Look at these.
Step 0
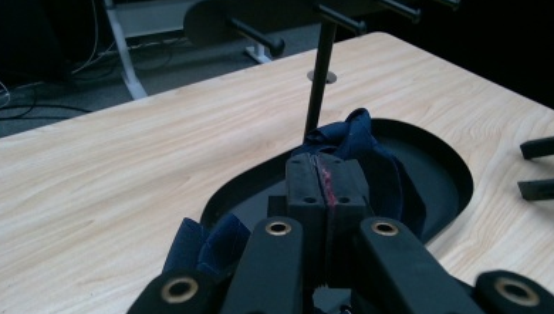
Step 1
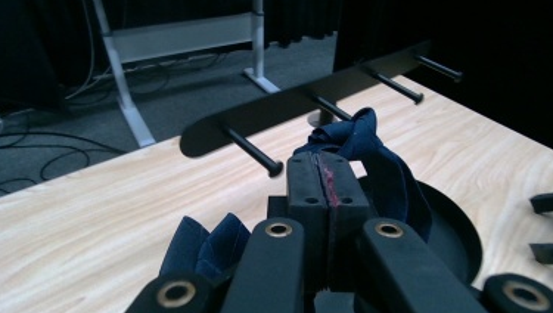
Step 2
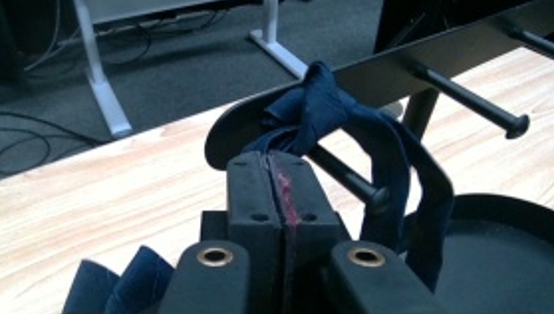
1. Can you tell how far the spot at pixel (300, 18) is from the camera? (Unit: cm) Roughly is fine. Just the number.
218
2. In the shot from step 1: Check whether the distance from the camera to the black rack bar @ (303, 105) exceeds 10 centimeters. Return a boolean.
true
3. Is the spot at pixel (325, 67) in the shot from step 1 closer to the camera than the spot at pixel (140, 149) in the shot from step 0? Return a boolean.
false
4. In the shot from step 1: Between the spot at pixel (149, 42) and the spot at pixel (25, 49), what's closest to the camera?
spot at pixel (25, 49)
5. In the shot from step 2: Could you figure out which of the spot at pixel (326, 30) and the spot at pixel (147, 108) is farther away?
spot at pixel (326, 30)
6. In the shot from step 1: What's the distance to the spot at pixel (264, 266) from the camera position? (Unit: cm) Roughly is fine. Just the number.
6
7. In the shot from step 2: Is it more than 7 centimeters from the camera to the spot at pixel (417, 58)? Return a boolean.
true
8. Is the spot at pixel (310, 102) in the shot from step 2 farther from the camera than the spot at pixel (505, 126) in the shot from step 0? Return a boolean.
false
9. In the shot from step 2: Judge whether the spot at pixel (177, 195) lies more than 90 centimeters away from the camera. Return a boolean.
false
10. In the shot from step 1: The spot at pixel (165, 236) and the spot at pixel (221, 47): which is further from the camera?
spot at pixel (221, 47)
